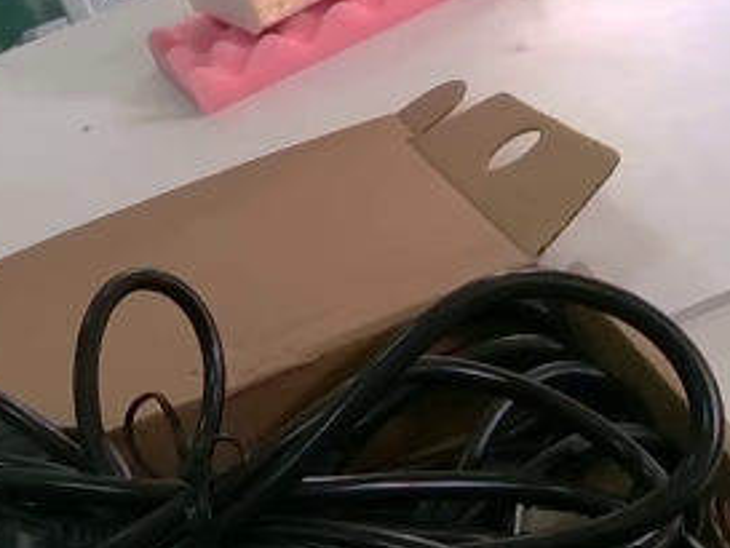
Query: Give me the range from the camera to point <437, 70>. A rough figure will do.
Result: about 56 cm
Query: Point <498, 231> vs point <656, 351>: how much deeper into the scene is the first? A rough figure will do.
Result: about 8 cm
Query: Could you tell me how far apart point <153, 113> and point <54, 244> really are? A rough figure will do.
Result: about 14 cm
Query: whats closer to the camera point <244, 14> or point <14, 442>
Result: point <14, 442>
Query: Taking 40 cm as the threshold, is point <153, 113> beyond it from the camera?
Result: yes
